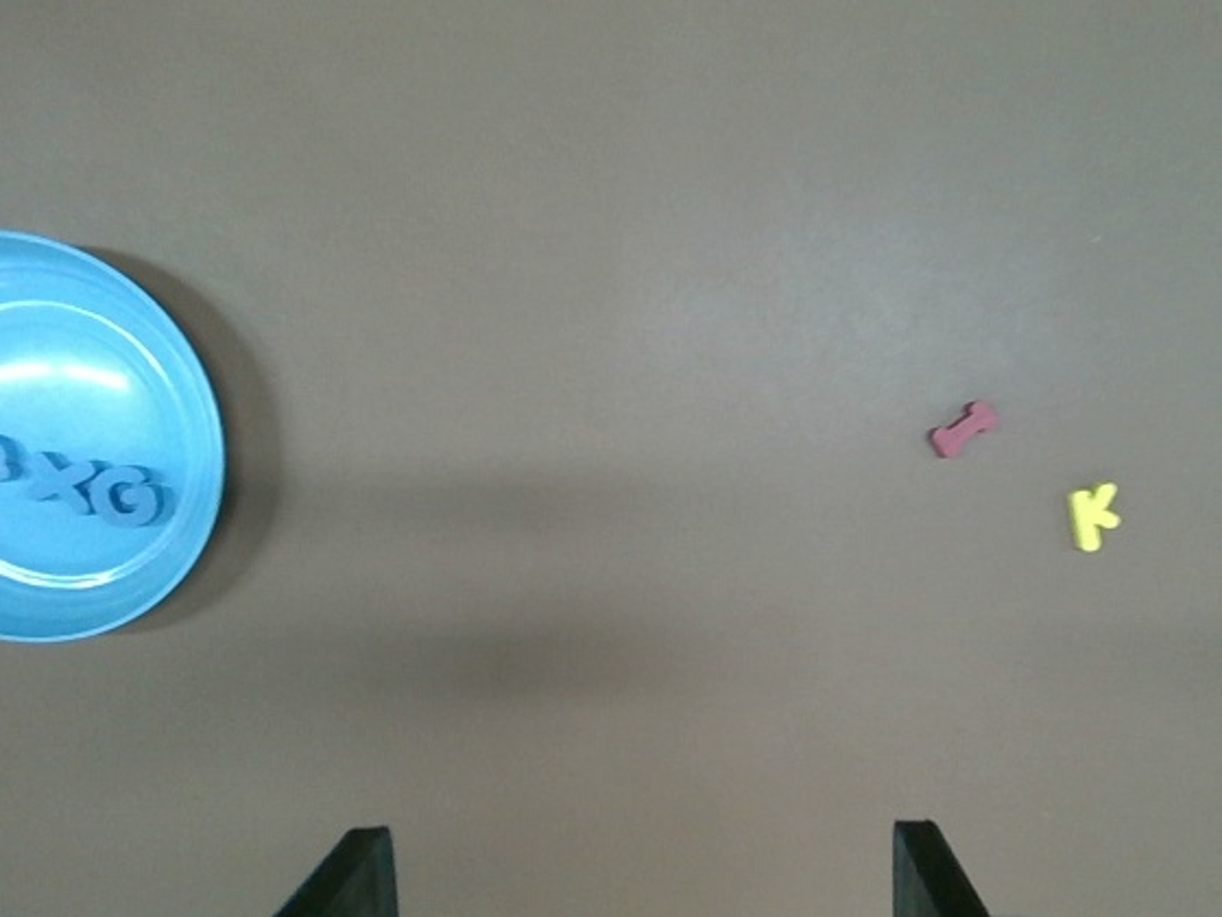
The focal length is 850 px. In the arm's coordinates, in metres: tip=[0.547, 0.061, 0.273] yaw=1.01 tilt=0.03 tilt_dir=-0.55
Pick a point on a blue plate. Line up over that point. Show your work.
Blue plate: pixel (110, 409)
Spot straight below the gripper: (677, 563)
Gap right in the picture ≈ -0.285 m
Gap up in the picture ≈ 0.083 m
Picture right, in the arm's axes = (cos(yaw), sin(yaw)) = (cos(1.01), sin(1.01)) = (0.532, 0.847)
Picture up, in the arm's axes = (-sin(yaw), cos(yaw)) = (-0.847, 0.532)
Move = gap right × picture right + gap up × picture up = -0.285 × (0.532, 0.847) + 0.083 × (-0.847, 0.532) = (-0.222, -0.197) m
Goal = tip + move = (0.547, 0.061) + (-0.222, -0.197) = (0.325, -0.136) m
Distance to move = √((-0.222)² + (-0.197)²) = 0.297 m
Lined up before moving (within 0.02 m)? 0.297 ≥ 0.02, so no
